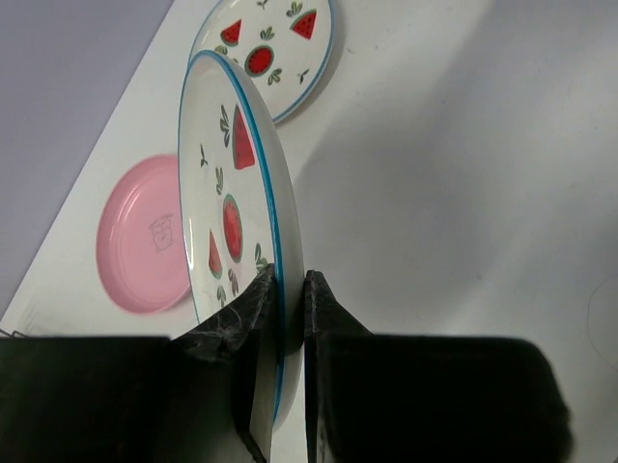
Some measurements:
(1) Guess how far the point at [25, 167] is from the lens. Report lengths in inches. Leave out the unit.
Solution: 21.1
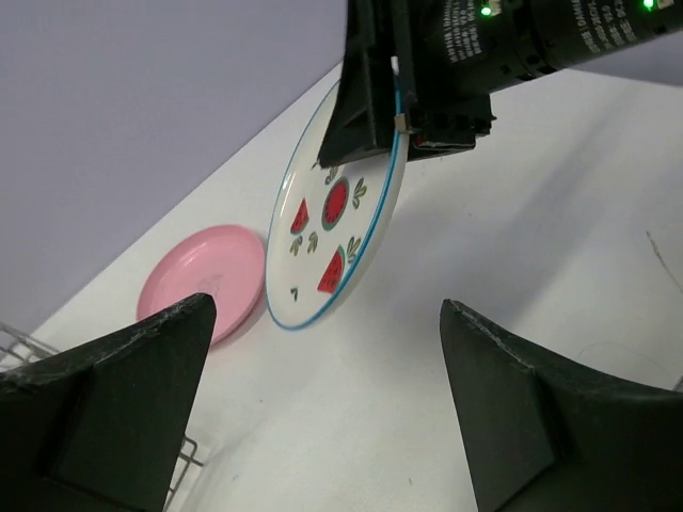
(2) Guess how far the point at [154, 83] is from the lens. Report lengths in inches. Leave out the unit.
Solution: 24.8
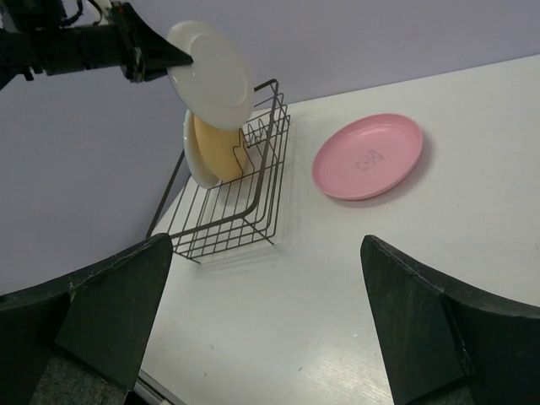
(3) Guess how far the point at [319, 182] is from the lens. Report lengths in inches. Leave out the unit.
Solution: 23.8
